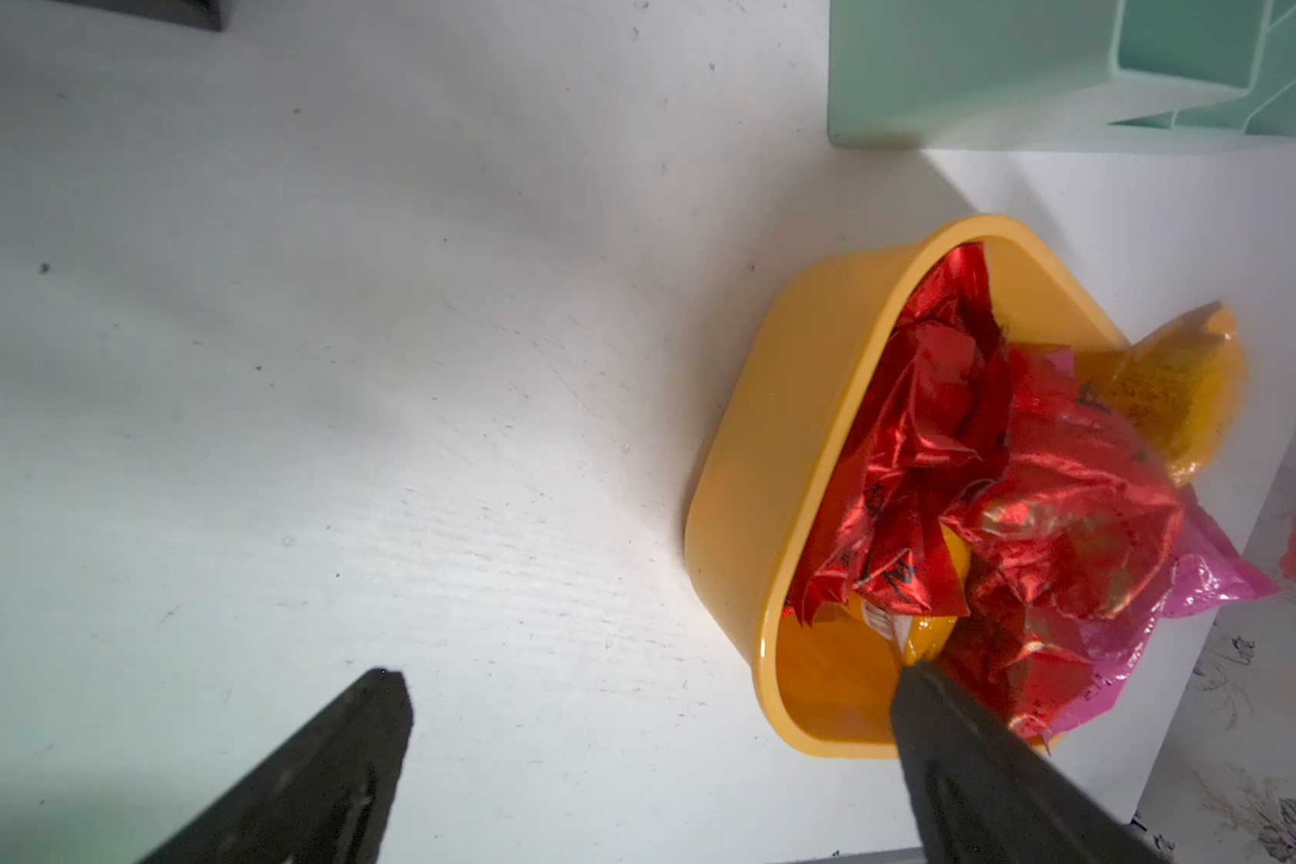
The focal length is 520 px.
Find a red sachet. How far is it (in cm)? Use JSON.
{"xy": [921, 446], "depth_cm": 13.2}
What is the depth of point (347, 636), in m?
0.150
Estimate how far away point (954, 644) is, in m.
0.186
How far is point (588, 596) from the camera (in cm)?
18.4
